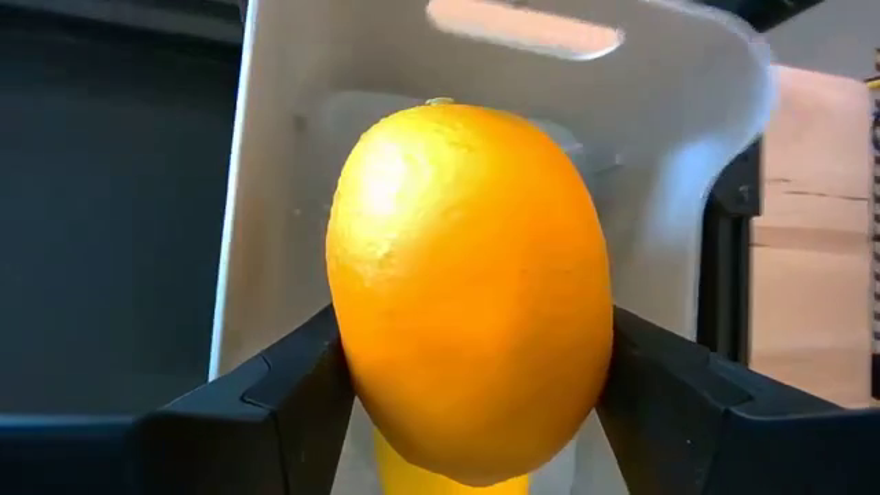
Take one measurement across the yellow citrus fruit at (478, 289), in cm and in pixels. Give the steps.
Physical span: about 4.9 cm
Edge pixels: (338, 322), (607, 259)
Span in pixels = sqrt((607 - 338)^2 + (322 - 259)^2) = 276 px
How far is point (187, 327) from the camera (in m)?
0.172
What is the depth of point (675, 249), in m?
0.160
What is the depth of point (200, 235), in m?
0.174
